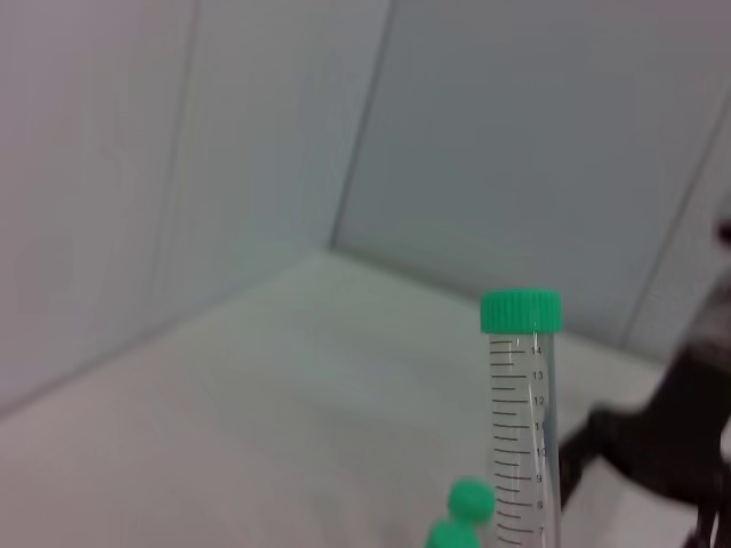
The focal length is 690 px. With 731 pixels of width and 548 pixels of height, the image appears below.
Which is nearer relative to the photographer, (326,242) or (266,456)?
(266,456)

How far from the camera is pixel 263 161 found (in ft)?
2.072

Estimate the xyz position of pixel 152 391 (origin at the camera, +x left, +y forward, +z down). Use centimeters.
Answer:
(14.9, 50.8, 8.3)

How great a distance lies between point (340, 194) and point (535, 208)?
231mm

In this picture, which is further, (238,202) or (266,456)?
(238,202)

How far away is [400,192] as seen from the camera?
2.704 ft

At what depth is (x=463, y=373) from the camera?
0.650 metres

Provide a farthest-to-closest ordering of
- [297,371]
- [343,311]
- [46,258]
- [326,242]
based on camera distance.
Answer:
1. [326,242]
2. [343,311]
3. [297,371]
4. [46,258]

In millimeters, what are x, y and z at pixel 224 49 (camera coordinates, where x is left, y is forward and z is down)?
(95, 500, -163)

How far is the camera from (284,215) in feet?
2.401

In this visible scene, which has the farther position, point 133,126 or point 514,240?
point 514,240

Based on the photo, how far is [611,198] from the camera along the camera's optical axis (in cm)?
75.3

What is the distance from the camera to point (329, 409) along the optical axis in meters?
0.543

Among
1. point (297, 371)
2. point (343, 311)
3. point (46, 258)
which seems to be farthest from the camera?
point (343, 311)

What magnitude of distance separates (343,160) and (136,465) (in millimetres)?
467

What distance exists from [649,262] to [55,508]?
63.0 centimetres

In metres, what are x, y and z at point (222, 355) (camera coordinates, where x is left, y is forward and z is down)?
(0.112, 0.574, 0.065)

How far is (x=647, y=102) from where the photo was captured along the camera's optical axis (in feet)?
2.325

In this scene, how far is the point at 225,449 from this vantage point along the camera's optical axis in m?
0.470

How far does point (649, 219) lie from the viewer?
749 millimetres

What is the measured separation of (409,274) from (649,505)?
392 millimetres

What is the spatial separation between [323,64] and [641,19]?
0.315m

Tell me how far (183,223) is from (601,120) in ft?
1.456
